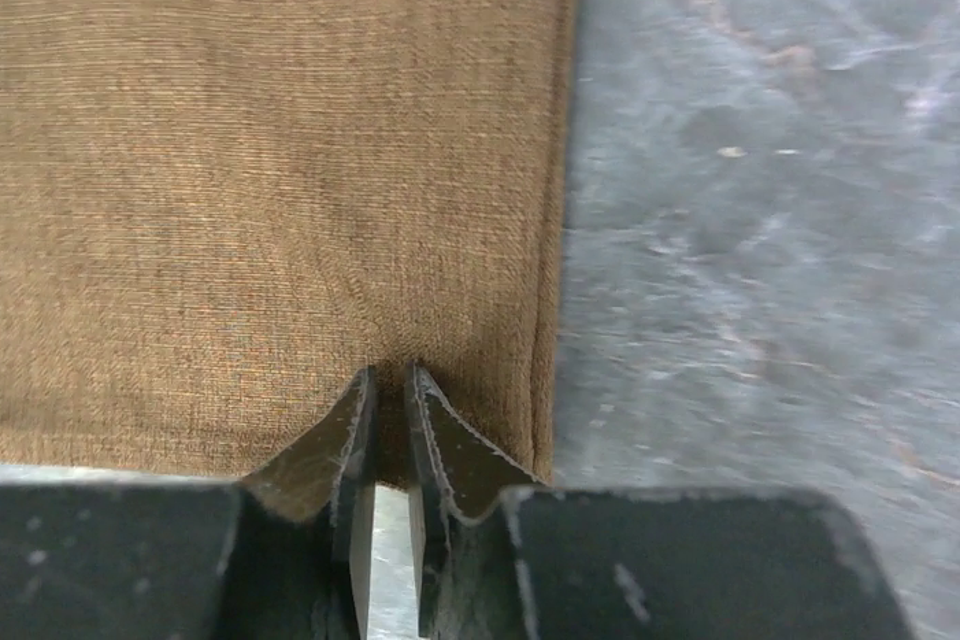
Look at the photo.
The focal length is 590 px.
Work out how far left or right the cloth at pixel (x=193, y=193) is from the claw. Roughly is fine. Should be 0.05 m to the left.
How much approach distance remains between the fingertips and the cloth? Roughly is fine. About 0.04 m.
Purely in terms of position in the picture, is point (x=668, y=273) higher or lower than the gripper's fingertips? Point (x=668, y=273) is higher in the picture.
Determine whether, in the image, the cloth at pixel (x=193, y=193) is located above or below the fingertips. The cloth at pixel (x=193, y=193) appears above the fingertips in the image.
